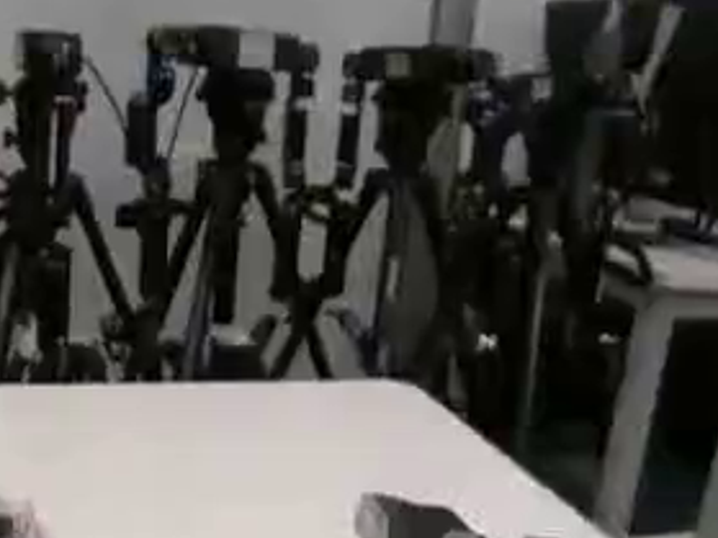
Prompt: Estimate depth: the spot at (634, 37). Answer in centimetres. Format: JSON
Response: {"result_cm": 167.1}

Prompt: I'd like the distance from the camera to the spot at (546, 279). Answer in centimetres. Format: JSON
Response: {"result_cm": 138.4}

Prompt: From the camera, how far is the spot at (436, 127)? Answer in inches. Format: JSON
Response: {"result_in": 52.2}

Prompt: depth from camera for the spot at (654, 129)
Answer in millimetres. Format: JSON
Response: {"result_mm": 1638}

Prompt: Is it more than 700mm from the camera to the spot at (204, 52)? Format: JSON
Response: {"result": true}

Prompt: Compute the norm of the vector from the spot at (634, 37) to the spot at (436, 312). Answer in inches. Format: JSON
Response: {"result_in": 27.6}

